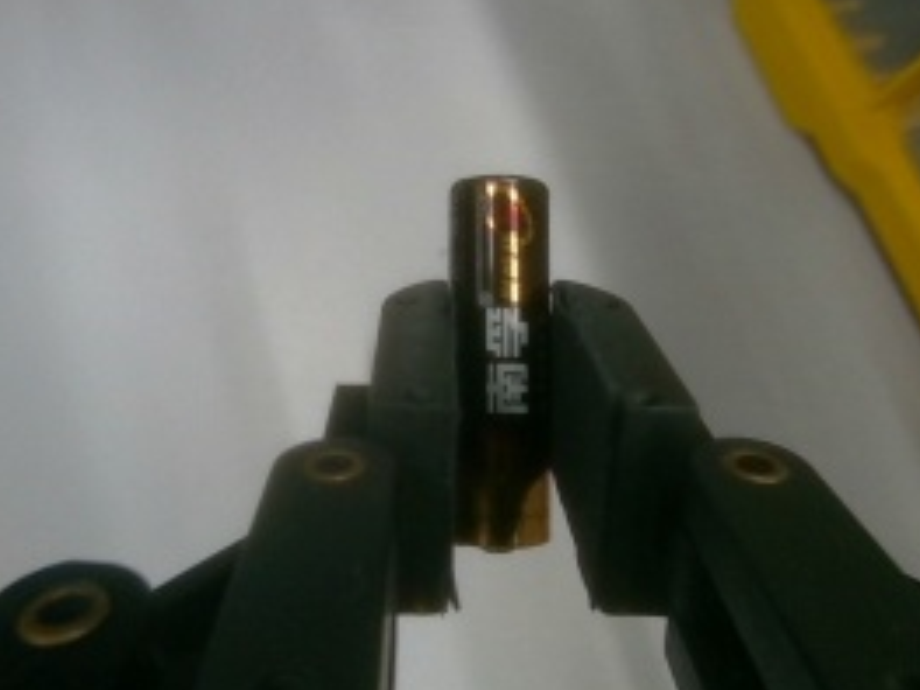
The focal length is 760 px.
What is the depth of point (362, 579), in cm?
5.7
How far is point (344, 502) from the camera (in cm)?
6.6
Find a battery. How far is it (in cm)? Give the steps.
Location: (498, 204)
Edges: (500, 176), (500, 548)
Size in the image = 548 - 176 = 372 px
Physical size ~ 4.7 cm
Depth = focal length * physical size / size in the image = 760 * 4.7 / 372 = 9.6 cm
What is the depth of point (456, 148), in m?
0.241
